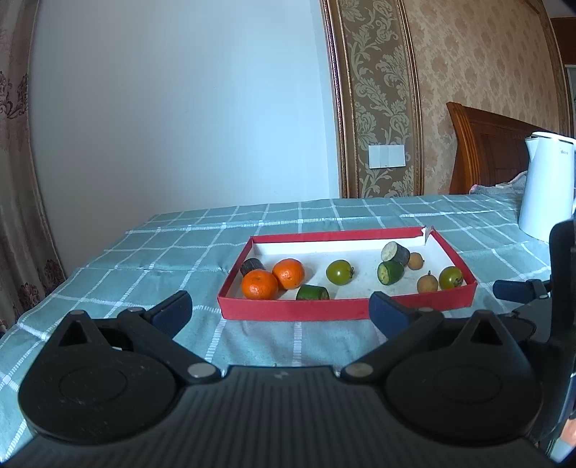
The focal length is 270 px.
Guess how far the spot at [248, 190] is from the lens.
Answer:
~985 mm
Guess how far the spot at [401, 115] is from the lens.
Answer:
~917 mm
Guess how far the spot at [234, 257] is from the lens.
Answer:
~459 mm
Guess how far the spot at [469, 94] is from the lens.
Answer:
~1008 mm
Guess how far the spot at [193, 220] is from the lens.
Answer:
~690 mm
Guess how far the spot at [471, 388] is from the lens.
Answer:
~43 mm
